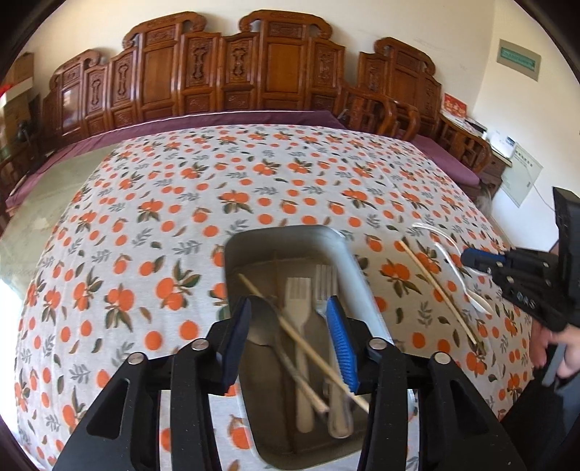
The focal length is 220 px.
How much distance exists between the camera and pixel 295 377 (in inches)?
6.87

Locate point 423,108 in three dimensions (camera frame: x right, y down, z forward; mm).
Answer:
(944, -970, 1135)

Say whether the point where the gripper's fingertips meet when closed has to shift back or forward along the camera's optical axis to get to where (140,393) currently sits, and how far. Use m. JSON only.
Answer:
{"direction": "back", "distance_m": 0.084}

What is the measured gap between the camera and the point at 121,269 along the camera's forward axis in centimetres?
22.3

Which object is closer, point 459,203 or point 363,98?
point 459,203

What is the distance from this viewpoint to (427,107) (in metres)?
1.13

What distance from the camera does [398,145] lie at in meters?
0.62

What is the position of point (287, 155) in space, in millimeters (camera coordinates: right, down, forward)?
(-5, -192, 446)

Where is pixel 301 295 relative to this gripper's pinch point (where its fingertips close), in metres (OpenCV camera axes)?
(0.012, 0.014, 0.088)

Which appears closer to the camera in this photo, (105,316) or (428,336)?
(105,316)

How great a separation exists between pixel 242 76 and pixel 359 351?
1.30 meters

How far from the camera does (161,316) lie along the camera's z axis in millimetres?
197

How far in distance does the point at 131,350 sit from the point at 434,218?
0.52 m

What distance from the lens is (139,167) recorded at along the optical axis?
37.9 cm

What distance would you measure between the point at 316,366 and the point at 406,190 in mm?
402

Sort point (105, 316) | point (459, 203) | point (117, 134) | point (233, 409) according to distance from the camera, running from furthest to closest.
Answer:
1. point (117, 134)
2. point (459, 203)
3. point (105, 316)
4. point (233, 409)

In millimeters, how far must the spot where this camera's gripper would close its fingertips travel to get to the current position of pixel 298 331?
87

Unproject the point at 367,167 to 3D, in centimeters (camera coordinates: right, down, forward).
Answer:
(17.6, -17.7, 45.9)

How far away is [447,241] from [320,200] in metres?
0.24

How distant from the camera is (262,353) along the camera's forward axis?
189 millimetres

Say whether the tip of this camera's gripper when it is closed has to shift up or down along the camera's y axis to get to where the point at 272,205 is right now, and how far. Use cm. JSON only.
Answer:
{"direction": "up", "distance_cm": 9.7}

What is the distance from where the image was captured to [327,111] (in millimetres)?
1106

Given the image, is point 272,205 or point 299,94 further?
point 299,94

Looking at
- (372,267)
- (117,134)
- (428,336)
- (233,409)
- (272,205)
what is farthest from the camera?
(117,134)

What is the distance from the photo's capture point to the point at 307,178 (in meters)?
0.39

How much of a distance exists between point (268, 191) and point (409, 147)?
59.5cm

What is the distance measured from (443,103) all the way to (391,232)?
1.65 m
